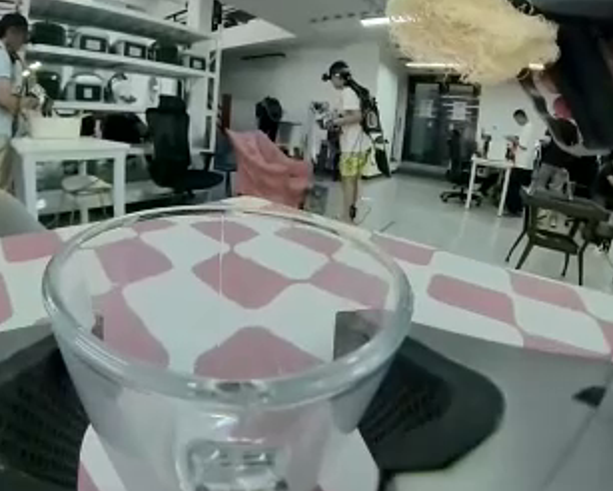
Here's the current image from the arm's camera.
> Let me check the distance from point (x=402, y=144) to point (x=486, y=188). I need it in m.
1.98
> How far back from the lens is point (x=160, y=28), in m?
2.14
> which is deeper point (x=402, y=144) or point (x=156, y=64)
point (x=402, y=144)
> Can you tell how far point (x=38, y=148) is from the camera, in m?
1.02
